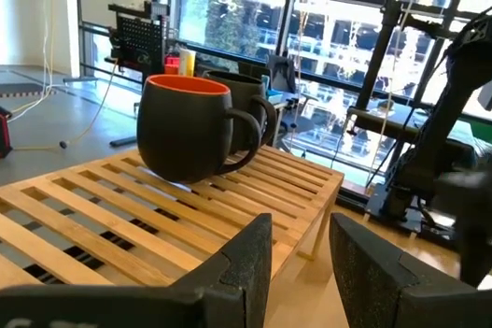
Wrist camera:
### Tell me: right or left, which direction moves the gripper toward the black mug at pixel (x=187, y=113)?
Left.

### Looking at this photo, which direction (right or left) should the gripper shift to avoid the handle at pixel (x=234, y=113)?
Right.

